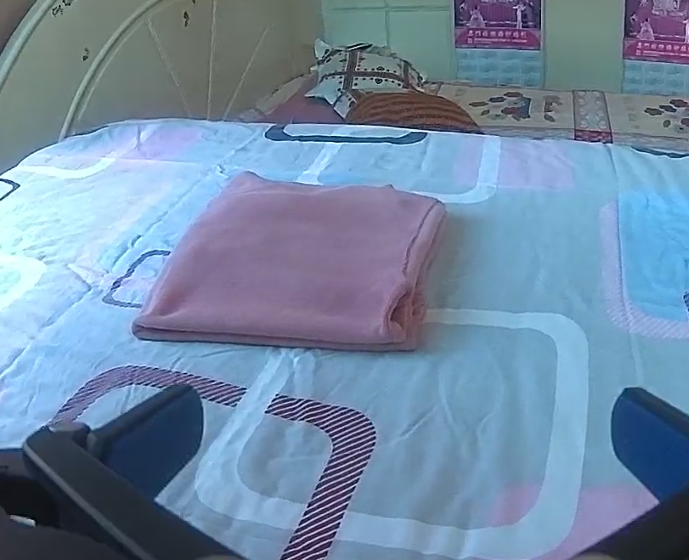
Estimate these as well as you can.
Query: Who is nearer to the camera, pixel x=141, y=293 or pixel x=19, y=53?
a: pixel x=19, y=53
b: pixel x=141, y=293
Result: b
Query: Which of pixel x=675, y=19 or pixel x=206, y=509 is the shorter distance from the camera?
a: pixel x=206, y=509
b: pixel x=675, y=19
Result: a
Query: how far past pixel x=471, y=487 is pixel x=609, y=307, depth-wise
a: 8.3 cm
b: 4.8 cm
c: 14.2 cm
d: 24.3 cm
Result: c
